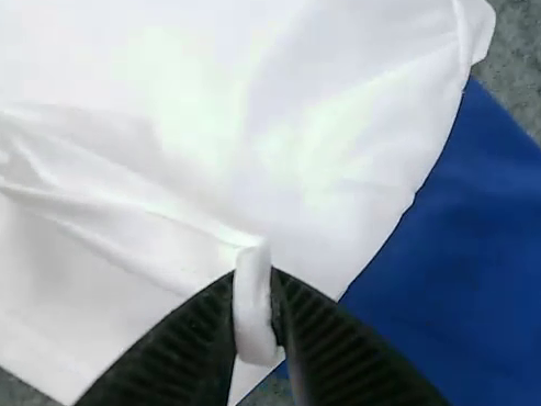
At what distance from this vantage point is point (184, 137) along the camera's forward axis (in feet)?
0.582

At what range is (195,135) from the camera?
178 mm

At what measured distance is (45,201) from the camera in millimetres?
169

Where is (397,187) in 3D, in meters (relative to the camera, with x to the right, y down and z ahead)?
(0.049, -0.006, 0.190)

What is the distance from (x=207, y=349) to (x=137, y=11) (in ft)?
0.417

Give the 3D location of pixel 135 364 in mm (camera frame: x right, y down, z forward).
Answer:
(-26, 31, 96)

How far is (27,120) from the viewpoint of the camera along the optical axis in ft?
0.549

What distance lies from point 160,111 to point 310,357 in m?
0.110

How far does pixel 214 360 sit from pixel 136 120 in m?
0.102

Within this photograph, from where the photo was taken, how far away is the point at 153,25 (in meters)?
0.179

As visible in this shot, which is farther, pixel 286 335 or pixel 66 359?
pixel 66 359

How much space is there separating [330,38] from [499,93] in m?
0.099

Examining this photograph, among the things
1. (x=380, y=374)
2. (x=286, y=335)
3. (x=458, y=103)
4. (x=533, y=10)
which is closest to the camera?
(x=380, y=374)

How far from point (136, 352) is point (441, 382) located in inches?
6.39

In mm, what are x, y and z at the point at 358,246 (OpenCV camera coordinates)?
(33, 16, 186)

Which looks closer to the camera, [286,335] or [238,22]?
[286,335]

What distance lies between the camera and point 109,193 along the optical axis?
0.171 metres

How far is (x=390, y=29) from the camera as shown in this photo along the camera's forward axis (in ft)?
0.645

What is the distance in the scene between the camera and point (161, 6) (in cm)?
18.0

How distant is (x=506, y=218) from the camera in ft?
0.725

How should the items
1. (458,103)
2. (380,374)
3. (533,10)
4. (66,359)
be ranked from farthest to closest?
(533,10) → (458,103) → (66,359) → (380,374)

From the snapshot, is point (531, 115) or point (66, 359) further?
point (531, 115)
